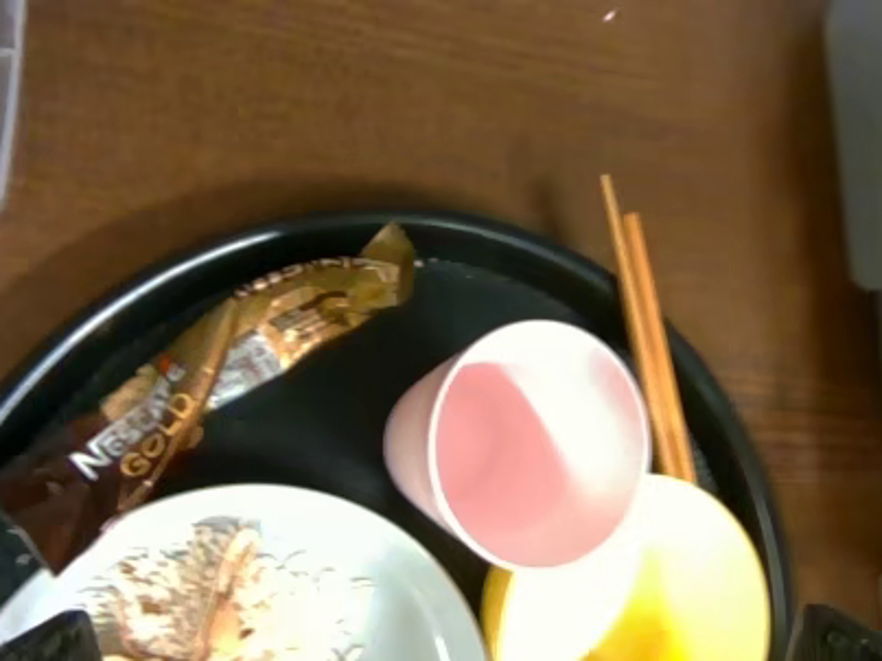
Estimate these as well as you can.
to avoid bumping into the brown wrapper, should the gripper go left or right?

right

To bring the round black tray at (296,434) to the brown wrapper, should the robot move it toward the left or the right side of the image?

left

Someone wants to drag the round black tray at (296,434) to the pink cup. Do they drag it right or left in the picture?

right

